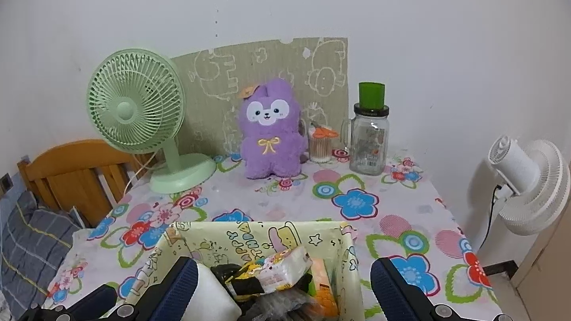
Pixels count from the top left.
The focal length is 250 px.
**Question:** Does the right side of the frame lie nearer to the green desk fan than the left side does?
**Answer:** no

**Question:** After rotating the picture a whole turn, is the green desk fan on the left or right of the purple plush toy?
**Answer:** left

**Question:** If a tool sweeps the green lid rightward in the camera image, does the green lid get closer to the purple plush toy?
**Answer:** no

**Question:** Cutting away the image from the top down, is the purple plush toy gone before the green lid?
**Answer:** no

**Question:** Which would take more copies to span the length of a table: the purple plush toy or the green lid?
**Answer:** the green lid

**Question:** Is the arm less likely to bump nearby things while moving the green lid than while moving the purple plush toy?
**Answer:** yes

